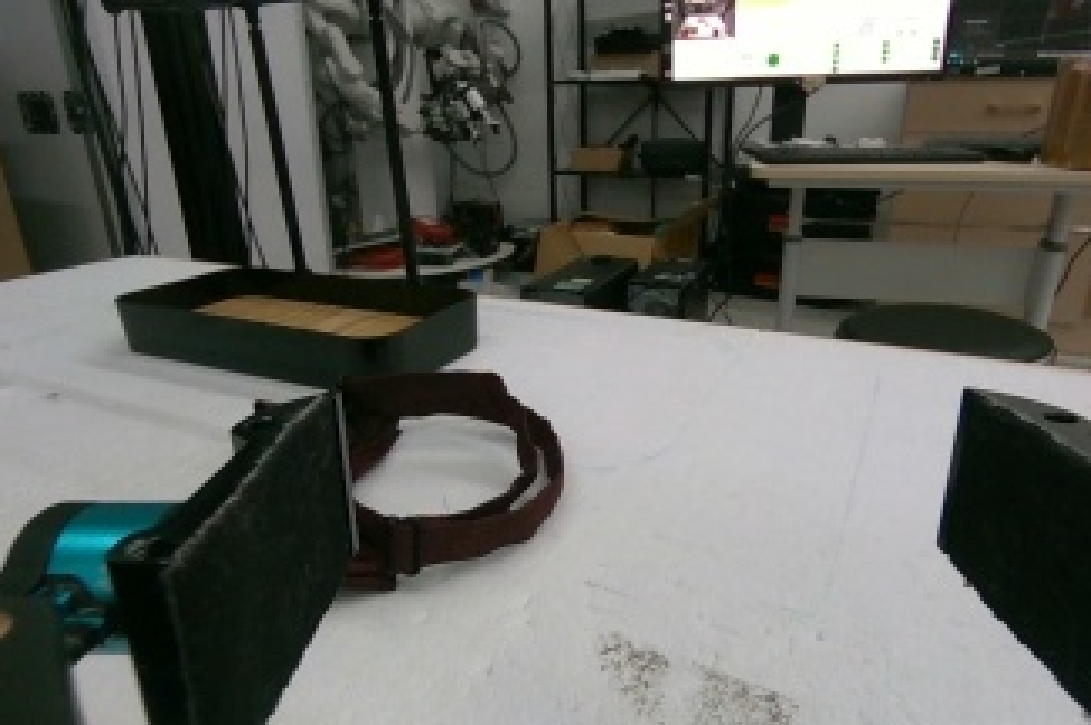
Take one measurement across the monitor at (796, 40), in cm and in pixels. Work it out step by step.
Physical span ~ 58.1 cm
Edge pixels: (669, 40), (944, 40)
Span in pixels = 944 - 669 = 275 px
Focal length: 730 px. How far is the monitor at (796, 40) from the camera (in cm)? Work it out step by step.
Depth = focal length * physical span / span in pixels = 730 * 58.1 / 275 = 154.2 cm
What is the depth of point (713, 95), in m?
3.085
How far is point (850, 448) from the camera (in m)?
0.303
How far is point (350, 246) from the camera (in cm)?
292.3
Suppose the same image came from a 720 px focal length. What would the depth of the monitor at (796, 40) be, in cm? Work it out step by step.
Depth = focal length * physical span / span in pixels = 720 * 58.1 / 275 = 152.1 cm
